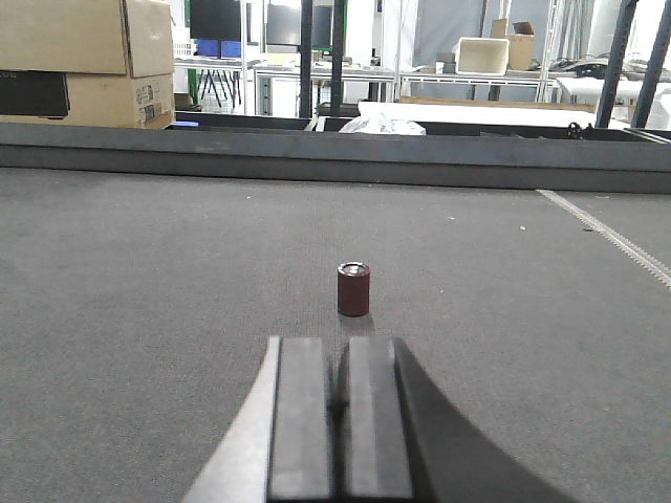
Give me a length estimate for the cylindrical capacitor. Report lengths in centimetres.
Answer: Approximately 5.0 centimeters.
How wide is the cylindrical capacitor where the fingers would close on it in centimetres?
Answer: Approximately 2.8 centimeters.
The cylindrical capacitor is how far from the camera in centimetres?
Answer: Approximately 45.7 centimeters.
